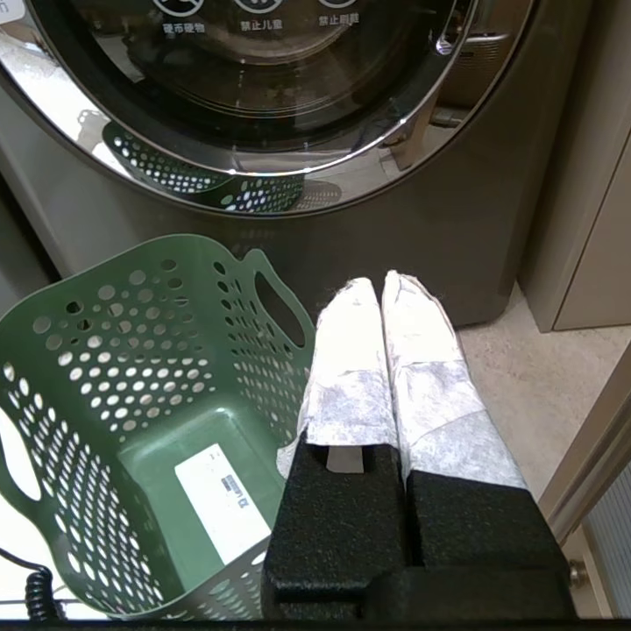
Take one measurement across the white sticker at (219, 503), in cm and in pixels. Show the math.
Physical span ≈ 6.8 cm
Edges: (198, 516), (245, 489)
Apparent span = √((245 − 198)² + (516 − 489)²) = 54 px
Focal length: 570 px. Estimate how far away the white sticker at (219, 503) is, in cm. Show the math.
Distance = focal length × physical span / apparent span = 570 × 6.8 / 54 = 71.8 cm
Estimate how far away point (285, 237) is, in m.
0.716
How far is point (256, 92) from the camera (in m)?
0.569
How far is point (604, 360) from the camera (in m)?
0.850
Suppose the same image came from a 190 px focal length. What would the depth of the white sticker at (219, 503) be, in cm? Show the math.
Distance = focal length × physical span / apparent span = 190 × 6.8 / 54 = 23.9 cm
